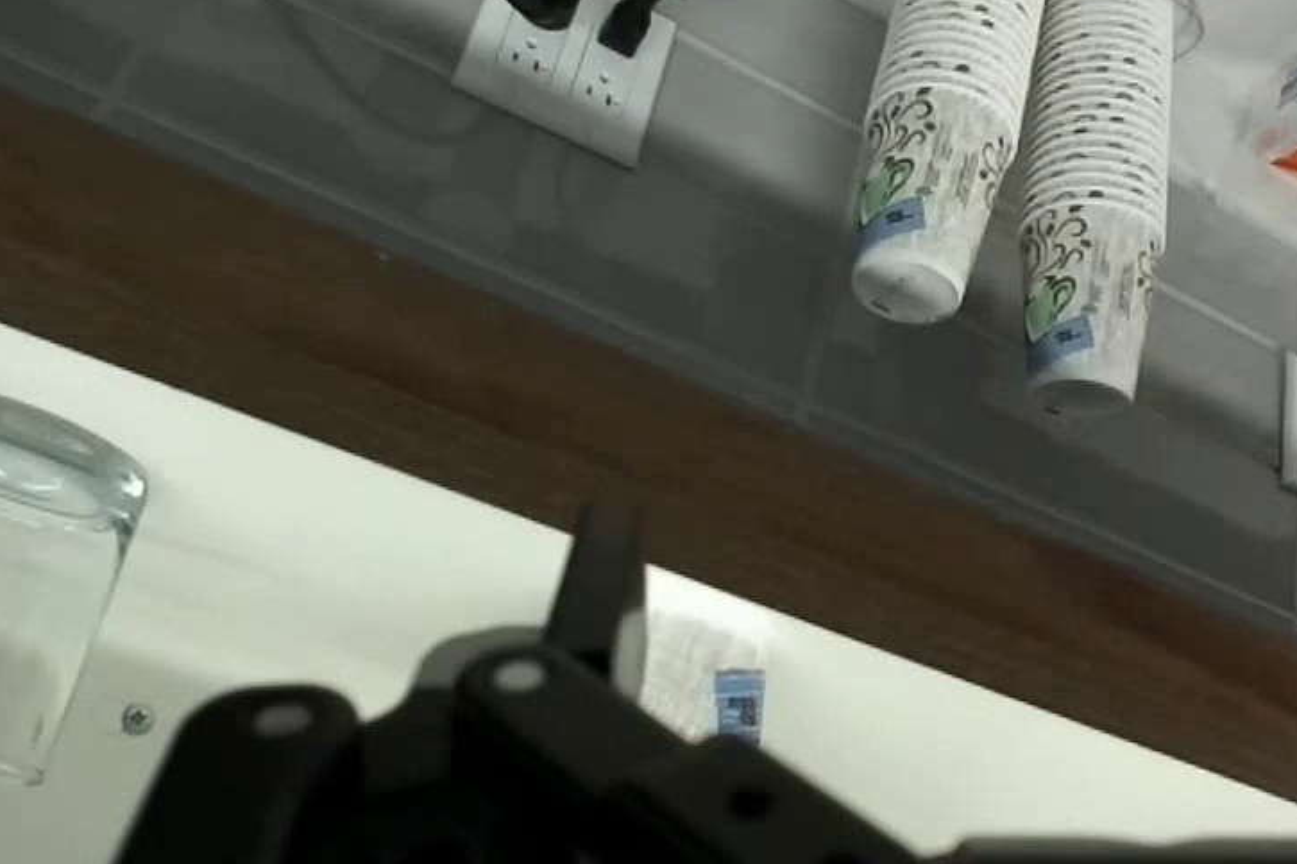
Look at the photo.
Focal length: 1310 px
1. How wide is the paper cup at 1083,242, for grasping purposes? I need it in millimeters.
70
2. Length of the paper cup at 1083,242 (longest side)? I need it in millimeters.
124
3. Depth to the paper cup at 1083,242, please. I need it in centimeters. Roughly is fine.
76
